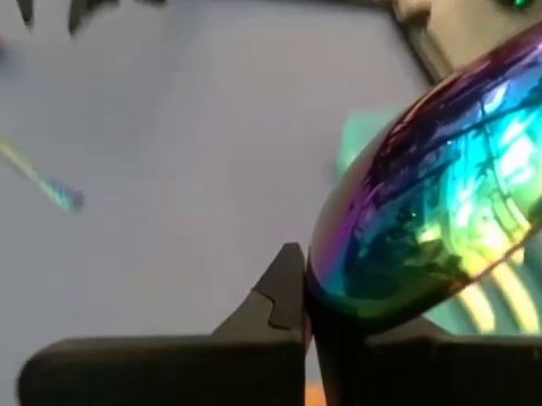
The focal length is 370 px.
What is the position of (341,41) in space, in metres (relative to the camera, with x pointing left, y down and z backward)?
(-0.112, -0.257, -0.583)

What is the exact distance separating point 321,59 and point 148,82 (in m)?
0.254

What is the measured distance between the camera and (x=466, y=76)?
2.72 inches

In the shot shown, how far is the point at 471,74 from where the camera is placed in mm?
68

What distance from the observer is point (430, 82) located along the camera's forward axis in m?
0.568

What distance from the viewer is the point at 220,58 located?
501 millimetres

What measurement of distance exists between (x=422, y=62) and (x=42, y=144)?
55.3cm

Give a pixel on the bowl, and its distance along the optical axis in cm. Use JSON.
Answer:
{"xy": [447, 203], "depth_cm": 6.3}

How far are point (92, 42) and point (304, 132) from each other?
299mm

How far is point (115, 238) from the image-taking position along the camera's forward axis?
0.333 metres

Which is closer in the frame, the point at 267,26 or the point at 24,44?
the point at 24,44

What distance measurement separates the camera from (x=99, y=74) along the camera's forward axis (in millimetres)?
440

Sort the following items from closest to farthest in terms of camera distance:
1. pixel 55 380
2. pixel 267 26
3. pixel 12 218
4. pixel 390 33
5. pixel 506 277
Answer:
pixel 55 380, pixel 12 218, pixel 506 277, pixel 267 26, pixel 390 33

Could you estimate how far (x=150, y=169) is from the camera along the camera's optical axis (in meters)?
0.381

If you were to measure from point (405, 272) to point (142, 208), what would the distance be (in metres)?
0.324

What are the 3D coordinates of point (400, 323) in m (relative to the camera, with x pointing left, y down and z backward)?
(-0.022, 0.021, -0.063)

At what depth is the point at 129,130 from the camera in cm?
40.3

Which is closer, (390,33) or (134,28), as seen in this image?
(134,28)
